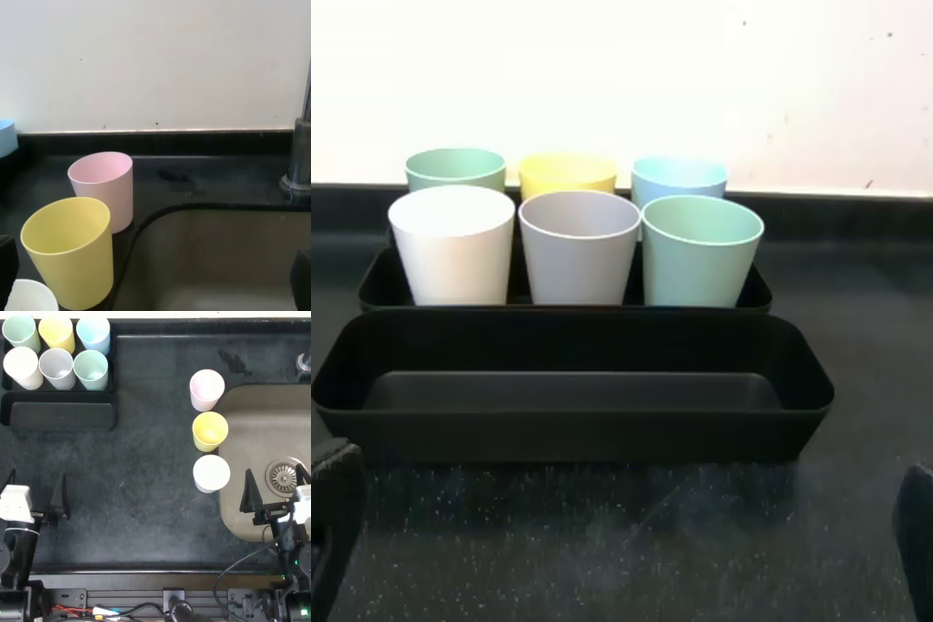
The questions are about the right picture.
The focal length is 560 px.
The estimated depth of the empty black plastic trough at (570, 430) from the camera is 26.9 cm.
